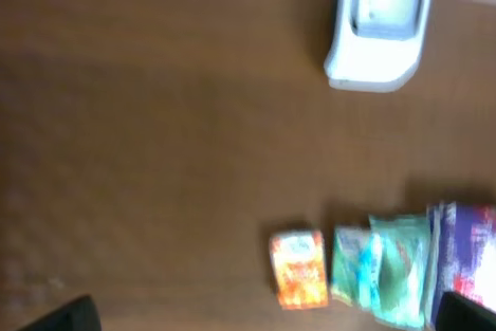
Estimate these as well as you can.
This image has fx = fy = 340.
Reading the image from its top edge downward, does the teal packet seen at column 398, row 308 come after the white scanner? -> yes
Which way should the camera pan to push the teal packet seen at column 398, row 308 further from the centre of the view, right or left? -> left
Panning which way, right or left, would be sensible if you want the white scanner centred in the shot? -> right
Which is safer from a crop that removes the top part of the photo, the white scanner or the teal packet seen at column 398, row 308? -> the teal packet
